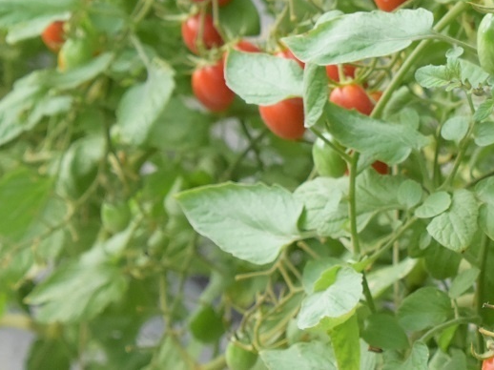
- the green leaf at <361, 36> depth (from camera): 89 centimeters
- the green leaf at <361, 36> longest visible dimension: 8 centimeters
